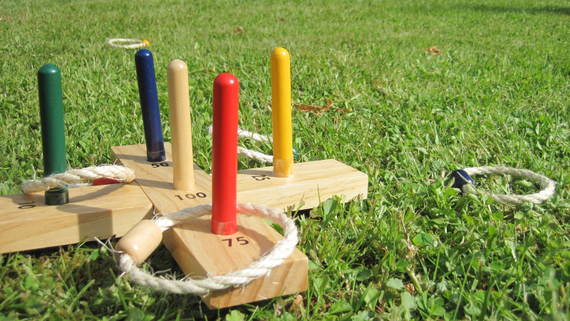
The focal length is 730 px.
[request] Who's farther from the camera here, the natural wood peg located at column 180, row 125 or the dry brown leaf located at column 314, row 107?
[reply] the dry brown leaf
[request] What is the real-world size of the natural wood peg located at column 180, row 125 at its longest in millimetres? A rough figure will do. Don't use digits.
[reply] one hundred thirty-two millimetres
[request] Could you tell me whether the red wooden peg located at column 224, row 155 would fit into a gap 10 millimetres wide?
[reply] no
[request] Can I get the width of the natural wood peg located at column 180, row 125 in millimetres? A rough figure will do. Don't use digits.
[reply] twenty millimetres
[request] Which of the white rope ring located at column 227, row 277 or the blue wooden peg located at column 149, row 105 is the shorter distance from the camera?
[reply] the white rope ring
[request] wondering how long the blue wooden peg located at column 149, row 105 is
(in millimetres) A rough figure will do. Don't use digits.
[reply] one hundred twenty-seven millimetres
